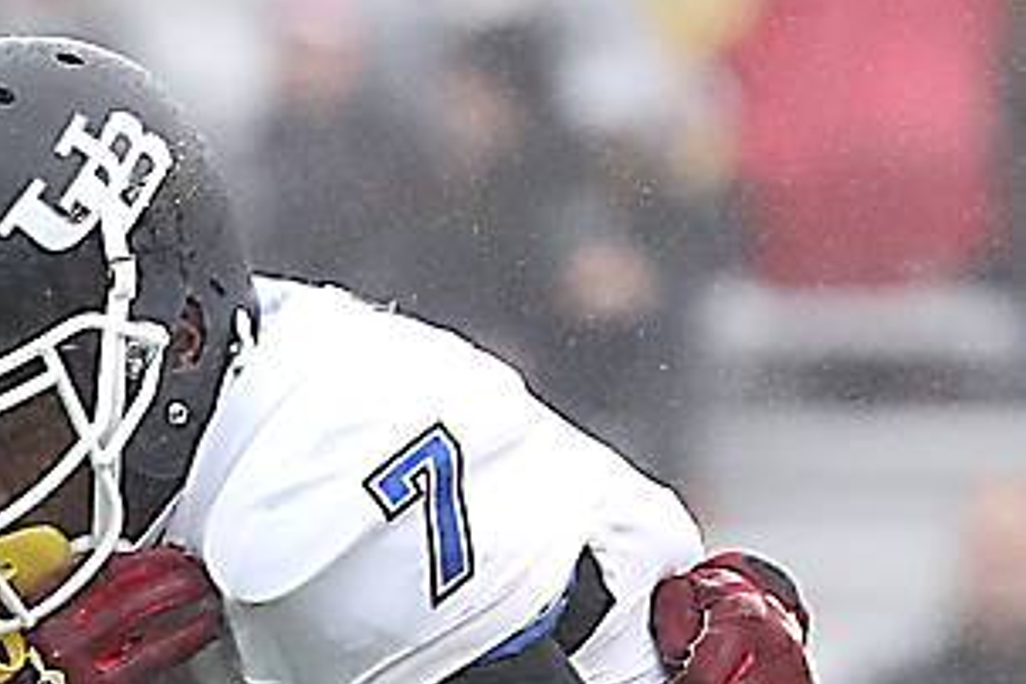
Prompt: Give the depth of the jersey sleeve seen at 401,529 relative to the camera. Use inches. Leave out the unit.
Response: 126.0

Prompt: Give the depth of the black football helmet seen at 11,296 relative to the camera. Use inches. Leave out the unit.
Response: 129.3

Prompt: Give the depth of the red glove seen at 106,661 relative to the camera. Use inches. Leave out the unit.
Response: 128.4

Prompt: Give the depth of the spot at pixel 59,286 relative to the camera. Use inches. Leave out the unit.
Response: 129.3

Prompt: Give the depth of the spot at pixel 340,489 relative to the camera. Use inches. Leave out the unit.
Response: 126.3

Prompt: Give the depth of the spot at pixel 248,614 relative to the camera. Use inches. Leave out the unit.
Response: 127.3

